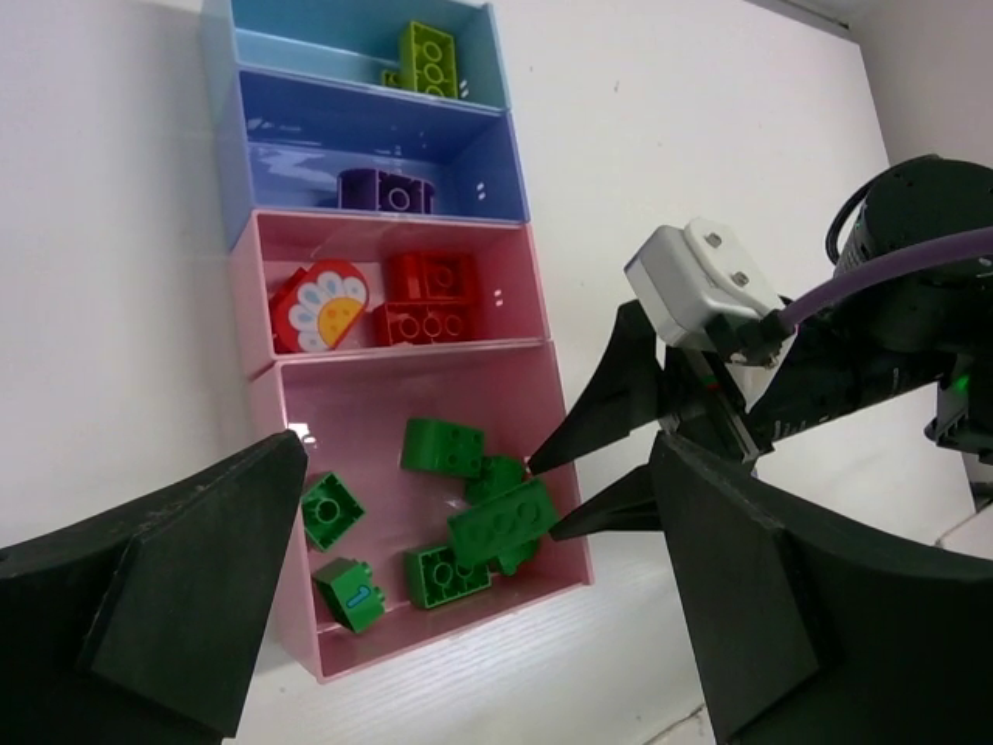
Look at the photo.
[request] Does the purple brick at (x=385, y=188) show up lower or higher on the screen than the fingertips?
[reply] In the photo, the purple brick at (x=385, y=188) appears higher than the fingertips.
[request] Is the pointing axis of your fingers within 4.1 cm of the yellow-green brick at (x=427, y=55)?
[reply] No.
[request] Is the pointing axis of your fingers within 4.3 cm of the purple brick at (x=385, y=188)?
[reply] No.
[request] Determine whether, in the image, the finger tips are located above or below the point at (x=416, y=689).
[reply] In the image, the finger tips are above the point at (x=416, y=689).
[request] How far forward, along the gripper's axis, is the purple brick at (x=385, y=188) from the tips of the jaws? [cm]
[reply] Projected onto the approach axis, the distance from the fingertips to the purple brick at (x=385, y=188) comes to 24.4 cm.
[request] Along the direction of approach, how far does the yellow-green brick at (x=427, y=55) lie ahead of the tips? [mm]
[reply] Only counting the approach direction, the yellow-green brick at (x=427, y=55) is forward of the fingertip plane by 331 mm.
